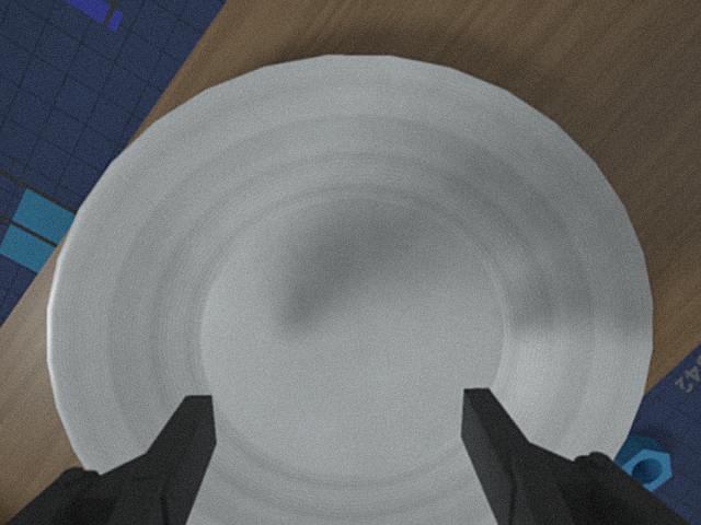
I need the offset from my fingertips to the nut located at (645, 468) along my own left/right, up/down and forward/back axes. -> 12.9 cm right / 5.7 cm down / 4.3 cm forward.
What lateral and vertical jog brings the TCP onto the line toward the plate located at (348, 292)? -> 0.4 cm right / 2.4 cm up.
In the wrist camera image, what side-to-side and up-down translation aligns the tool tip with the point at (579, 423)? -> 8.8 cm right / 2.3 cm down.
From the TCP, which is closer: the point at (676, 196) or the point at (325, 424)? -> The point at (325, 424).
